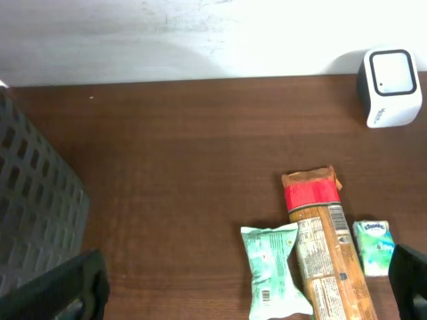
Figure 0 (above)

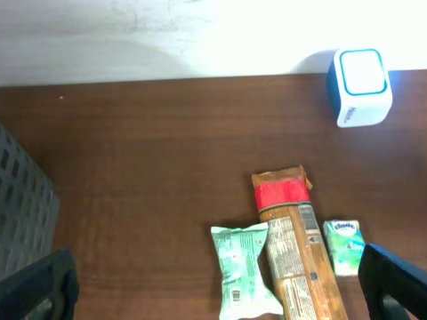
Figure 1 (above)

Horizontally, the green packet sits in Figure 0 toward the right.
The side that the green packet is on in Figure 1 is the right.
